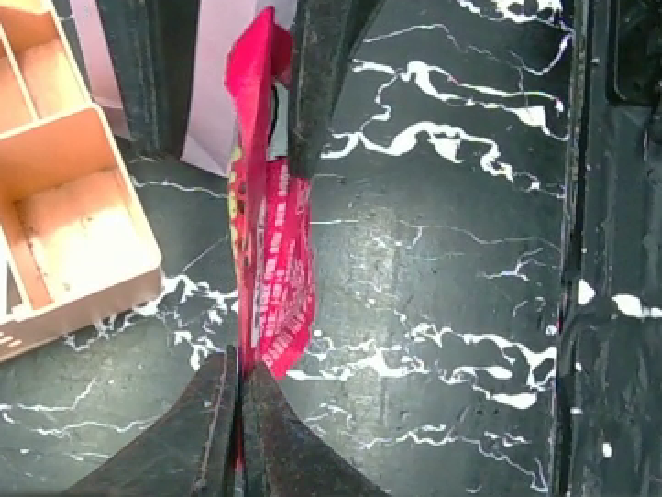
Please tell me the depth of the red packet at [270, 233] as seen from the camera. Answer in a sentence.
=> The red packet at [270, 233] sits 16.0 centimetres from the camera.
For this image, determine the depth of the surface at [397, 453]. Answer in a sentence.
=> The estimated depth of the surface at [397, 453] from the camera is 40.9 centimetres.
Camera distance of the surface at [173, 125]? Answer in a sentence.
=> Seen from the camera, the surface at [173, 125] lies at a depth of 15.6 centimetres.
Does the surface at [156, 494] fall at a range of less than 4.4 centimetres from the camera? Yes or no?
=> no
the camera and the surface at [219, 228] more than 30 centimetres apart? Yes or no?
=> yes
